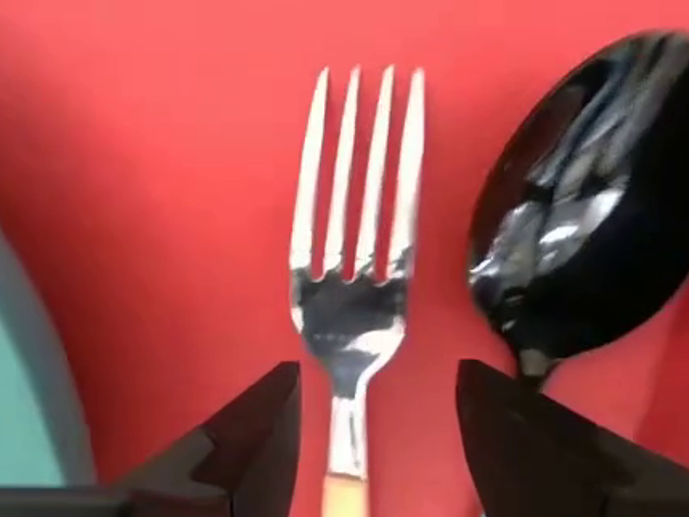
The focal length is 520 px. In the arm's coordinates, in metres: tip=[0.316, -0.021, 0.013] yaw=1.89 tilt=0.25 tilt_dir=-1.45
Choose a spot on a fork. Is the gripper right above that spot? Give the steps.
Fork: at (347, 312)
Going straight down, the gripper lands at: (381, 363)
Offset right in the image ≈ -0.008 m
Offset up in the image ≈ 0.011 m
Image right, in the arm's axes = (cos(yaw), sin(yaw)) = (cos(1.89), sin(1.89)) = (-0.314, 0.949)
Image up, in the arm's axes = (-sin(yaw), cos(yaw)) = (-0.949, -0.314)
Move = offset right × image right + offset up × image up = -0.008 × (-0.314, 0.949) + 0.011 × (-0.949, -0.314) = (-0.008, -0.011) m
New position = tip + move = (0.316, -0.021) + (-0.008, -0.011) = (0.308, -0.032) m
Distance to move = √((-0.008)² + (-0.011)²) = 0.014 m
Lined up (within 0.02 m)? 0.014 < 0.02, so yes
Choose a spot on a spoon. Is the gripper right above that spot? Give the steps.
Spoon: at (601, 203)
Going straight down, the gripper lands at: (381, 363)
Offset right in the image ≈ 0.036 m
Offset up in the image ≈ 0.039 m
Image right, in the arm's axes = (cos(yaw), sin(yaw)) = (cos(1.89), sin(1.89)) = (-0.314, 0.949)
Image up, in the arm's axes = (-sin(yaw), cos(yaw)) = (-0.949, -0.314)
Move = offset right × image right + offset up × image up = 0.036 × (-0.314, 0.949) + 0.039 × (-0.949, -0.314) = (-0.048, 0.022) m
New position = tip + move = (0.316, -0.021) + (-0.048, 0.022) = (0.268, 0.001) m
Distance to move = √((-0.048)² + 0.022²) = 0.053 m
Lined up (within 0.02 m)? 0.053 ≥ 0.02, so no
